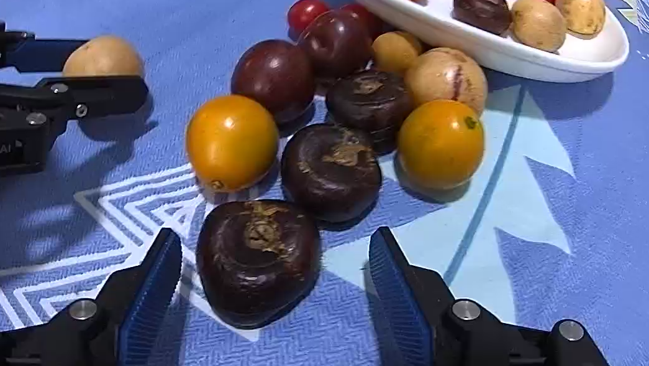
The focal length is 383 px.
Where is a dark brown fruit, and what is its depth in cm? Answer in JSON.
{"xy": [258, 261], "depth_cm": 11.8}
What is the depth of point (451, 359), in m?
0.063
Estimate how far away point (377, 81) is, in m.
0.177
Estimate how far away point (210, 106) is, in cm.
15.1
